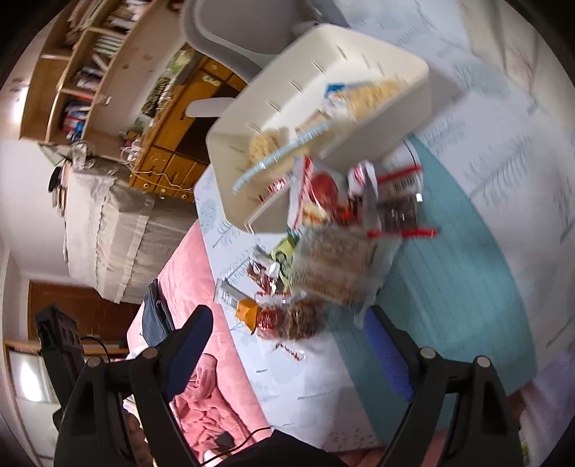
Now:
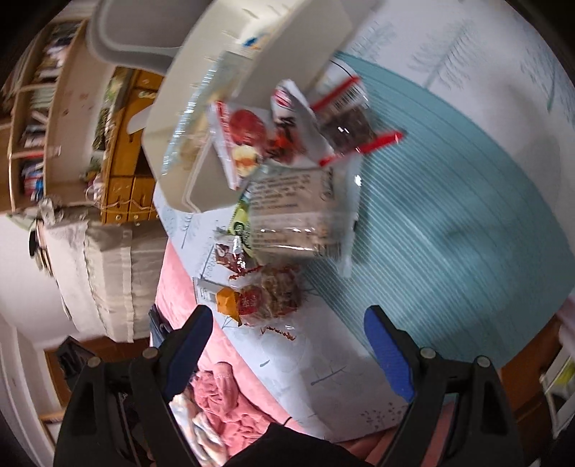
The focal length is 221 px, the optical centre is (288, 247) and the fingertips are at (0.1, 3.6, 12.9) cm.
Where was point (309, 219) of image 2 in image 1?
[347, 277]
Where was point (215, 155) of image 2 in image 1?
[287, 197]
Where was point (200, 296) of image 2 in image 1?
[221, 297]
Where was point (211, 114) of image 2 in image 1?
[298, 166]
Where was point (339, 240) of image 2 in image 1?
[363, 300]
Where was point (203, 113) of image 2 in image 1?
[290, 160]
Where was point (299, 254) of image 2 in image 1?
[329, 299]
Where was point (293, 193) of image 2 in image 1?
[341, 253]
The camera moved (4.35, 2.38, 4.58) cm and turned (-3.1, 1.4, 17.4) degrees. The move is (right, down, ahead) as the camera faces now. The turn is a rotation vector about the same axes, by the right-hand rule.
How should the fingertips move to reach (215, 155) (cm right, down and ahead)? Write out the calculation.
Match in image 1: (287, 197)
Lens distortion: too large to triangulate
Depth ≈ 19.0 cm
Right of the camera ≈ -7.0 cm
Down from the camera ≈ -8.8 cm
Offset = (right, down, depth) - fingertips = (-7.0, -8.8, 19.0) - (0.1, 3.6, 12.9) = (-7.1, -12.4, 6.1) cm
Between the fingers? no
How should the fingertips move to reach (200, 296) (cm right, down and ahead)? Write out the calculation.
Match in image 1: (221, 297)
Lens distortion: too large to triangulate
Depth ≈ 33.9 cm
Right of the camera ≈ -14.5 cm
Down from the camera ≈ 8.0 cm
Offset = (right, down, depth) - fingertips = (-14.5, 8.0, 33.9) - (0.1, 3.6, 12.9) = (-14.6, 4.4, 21.0) cm
Between the fingers? no
